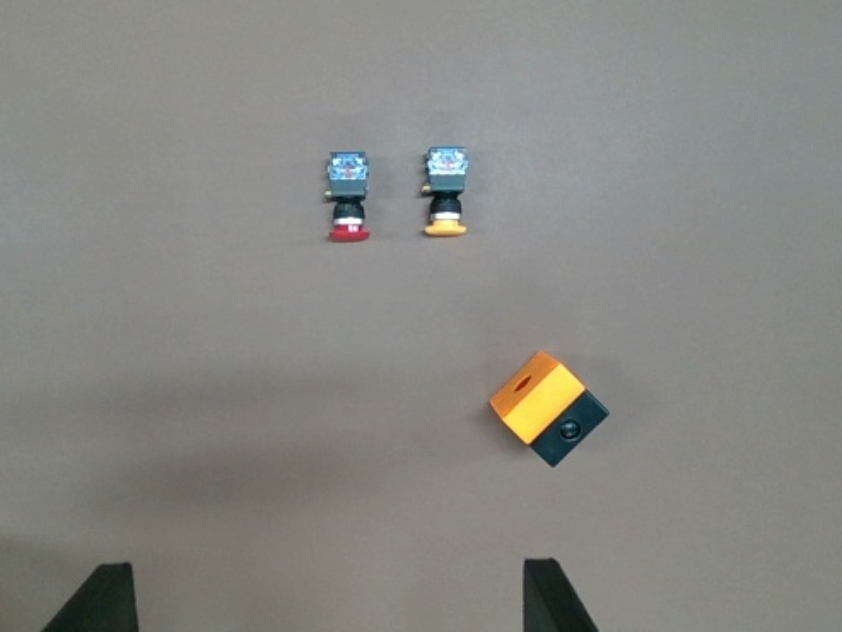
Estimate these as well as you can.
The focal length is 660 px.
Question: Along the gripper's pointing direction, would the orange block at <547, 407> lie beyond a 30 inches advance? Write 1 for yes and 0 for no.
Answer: 0

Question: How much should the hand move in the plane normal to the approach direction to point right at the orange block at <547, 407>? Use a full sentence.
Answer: The alignment correction needed for the orange block at <547, 407> in gripper coordinates is 16.6 centimeters right and 5.3 centimeters down.

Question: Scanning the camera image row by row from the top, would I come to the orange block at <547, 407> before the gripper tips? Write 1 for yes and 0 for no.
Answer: 1.

